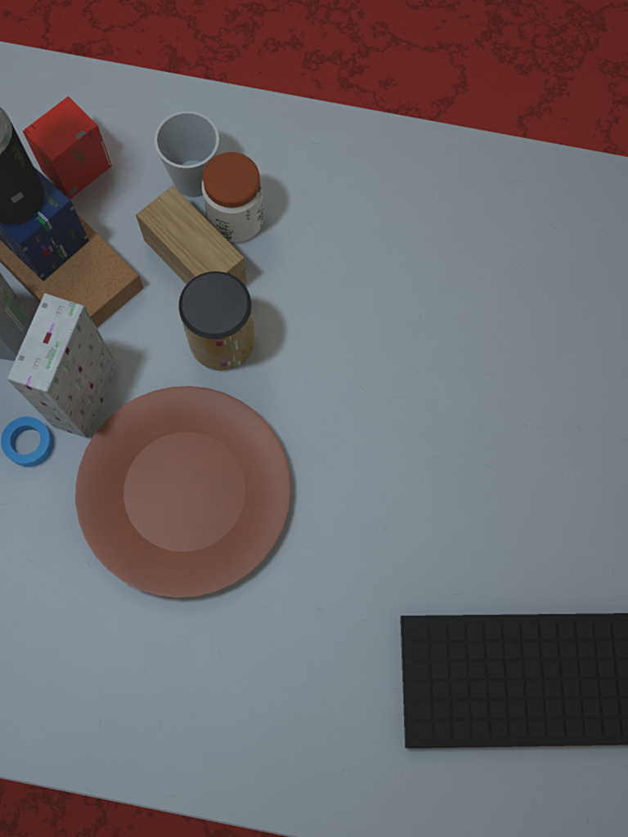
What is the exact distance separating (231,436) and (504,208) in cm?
42.7

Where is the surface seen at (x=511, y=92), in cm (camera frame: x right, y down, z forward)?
(42.9, -70.7, 197.9)

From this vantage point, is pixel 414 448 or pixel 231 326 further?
pixel 414 448

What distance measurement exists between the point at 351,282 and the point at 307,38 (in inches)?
45.89

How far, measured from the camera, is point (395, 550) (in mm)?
974

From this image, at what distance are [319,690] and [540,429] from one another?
371 millimetres

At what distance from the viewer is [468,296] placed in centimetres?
105.4

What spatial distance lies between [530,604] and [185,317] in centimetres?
46.8

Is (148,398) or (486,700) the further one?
(148,398)

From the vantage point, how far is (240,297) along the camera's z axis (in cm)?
92.7

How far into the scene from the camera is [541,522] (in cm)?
98.7

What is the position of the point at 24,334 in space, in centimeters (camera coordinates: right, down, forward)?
(-32.2, -9.3, 101.5)

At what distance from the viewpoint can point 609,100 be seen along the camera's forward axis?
1981 mm

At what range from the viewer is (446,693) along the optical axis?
36.25 inches

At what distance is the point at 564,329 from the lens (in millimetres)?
1046

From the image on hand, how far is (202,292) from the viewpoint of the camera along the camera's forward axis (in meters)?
0.93
